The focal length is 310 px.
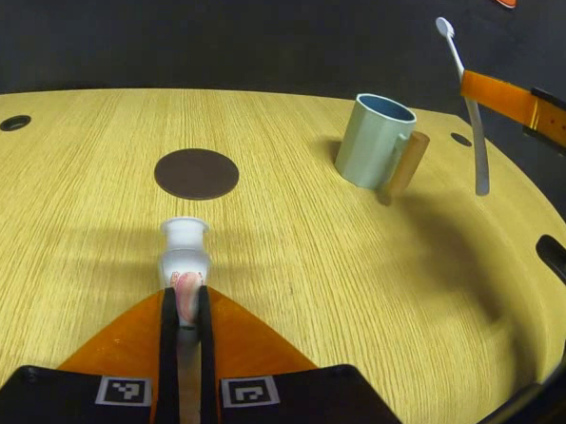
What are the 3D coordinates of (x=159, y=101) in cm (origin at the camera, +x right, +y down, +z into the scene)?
(-20.4, -21.6, 45.5)

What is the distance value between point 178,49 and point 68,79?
0.752 feet

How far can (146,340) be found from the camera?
9.8cm

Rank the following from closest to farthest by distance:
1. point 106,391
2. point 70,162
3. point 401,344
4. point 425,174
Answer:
point 106,391
point 401,344
point 70,162
point 425,174

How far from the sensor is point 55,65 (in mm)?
383

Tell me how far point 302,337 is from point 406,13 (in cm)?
65.1

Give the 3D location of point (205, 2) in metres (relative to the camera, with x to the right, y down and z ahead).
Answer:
(-0.099, -0.391, 0.380)

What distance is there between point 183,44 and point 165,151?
0.26 metres

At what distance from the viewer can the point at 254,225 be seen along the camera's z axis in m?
0.31

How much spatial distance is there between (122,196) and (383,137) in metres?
0.30

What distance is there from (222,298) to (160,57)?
504 millimetres

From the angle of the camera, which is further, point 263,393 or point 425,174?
point 425,174

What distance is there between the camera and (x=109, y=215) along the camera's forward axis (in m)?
0.27

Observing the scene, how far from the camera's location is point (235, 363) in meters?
0.09

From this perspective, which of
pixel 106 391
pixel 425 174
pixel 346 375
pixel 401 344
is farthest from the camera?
pixel 425 174

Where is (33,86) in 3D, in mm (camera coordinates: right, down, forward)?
(-474, -278, 397)

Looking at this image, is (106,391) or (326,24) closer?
(106,391)

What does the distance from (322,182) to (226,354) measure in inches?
12.38

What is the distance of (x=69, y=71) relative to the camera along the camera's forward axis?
406 mm

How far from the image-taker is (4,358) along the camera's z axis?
0.13m

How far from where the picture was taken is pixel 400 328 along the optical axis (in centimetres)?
26.1

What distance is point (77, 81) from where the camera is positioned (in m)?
0.43
